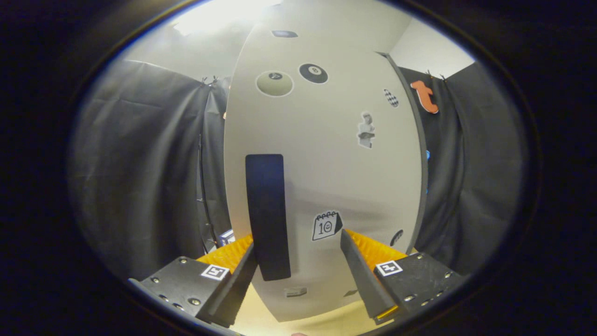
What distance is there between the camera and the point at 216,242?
70.5 cm

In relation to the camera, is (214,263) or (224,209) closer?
(214,263)

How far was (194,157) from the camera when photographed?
25.16 inches

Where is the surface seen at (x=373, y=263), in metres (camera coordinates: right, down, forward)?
(0.045, 0.065, 0.073)

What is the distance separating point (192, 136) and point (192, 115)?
137 millimetres

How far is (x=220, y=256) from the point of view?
0.080 metres

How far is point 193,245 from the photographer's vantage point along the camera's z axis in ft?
2.007

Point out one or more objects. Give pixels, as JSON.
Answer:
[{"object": "pale counter", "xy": [278, 326]}, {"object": "white cabinet door", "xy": [326, 163]}, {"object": "small calendar sticker", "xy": [326, 226]}]

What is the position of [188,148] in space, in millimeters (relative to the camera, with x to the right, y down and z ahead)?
(-577, -148, 610)

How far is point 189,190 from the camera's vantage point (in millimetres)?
632

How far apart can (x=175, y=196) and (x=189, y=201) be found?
3.49 inches

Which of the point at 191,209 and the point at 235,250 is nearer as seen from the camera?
the point at 235,250

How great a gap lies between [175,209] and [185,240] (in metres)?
0.215

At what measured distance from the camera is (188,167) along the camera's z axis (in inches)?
24.66

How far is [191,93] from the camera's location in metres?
0.540

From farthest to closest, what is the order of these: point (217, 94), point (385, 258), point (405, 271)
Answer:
point (217, 94) > point (385, 258) > point (405, 271)

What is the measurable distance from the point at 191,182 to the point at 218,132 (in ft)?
1.072

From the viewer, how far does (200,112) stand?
0.616 metres
